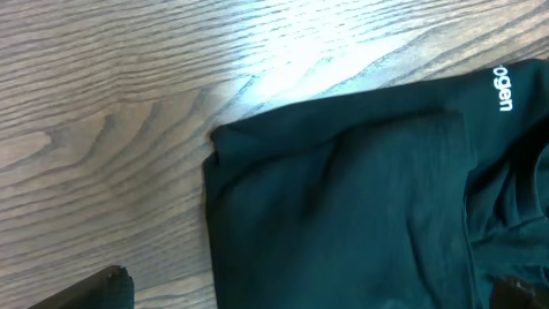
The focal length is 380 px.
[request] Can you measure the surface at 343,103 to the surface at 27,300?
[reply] From the surface at 343,103 to the surface at 27,300 it is 0.248 m.
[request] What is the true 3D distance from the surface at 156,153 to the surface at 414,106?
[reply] The direct distance between the surface at 156,153 and the surface at 414,106 works out to 0.174 m.
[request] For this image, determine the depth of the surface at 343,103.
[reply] From the viewpoint of this photo, the surface at 343,103 is 0.251 m away.
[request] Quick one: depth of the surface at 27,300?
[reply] The estimated depth of the surface at 27,300 from the camera is 0.265 m.
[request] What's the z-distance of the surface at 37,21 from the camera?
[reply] Measured from the camera, the surface at 37,21 is 0.235 m away.
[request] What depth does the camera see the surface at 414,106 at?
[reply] The estimated depth of the surface at 414,106 from the camera is 0.244 m.
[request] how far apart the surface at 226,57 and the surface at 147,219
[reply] The distance of the surface at 226,57 from the surface at 147,219 is about 0.121 m.
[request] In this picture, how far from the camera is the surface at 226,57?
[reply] From the look of it, the surface at 226,57 is 0.247 m from the camera.
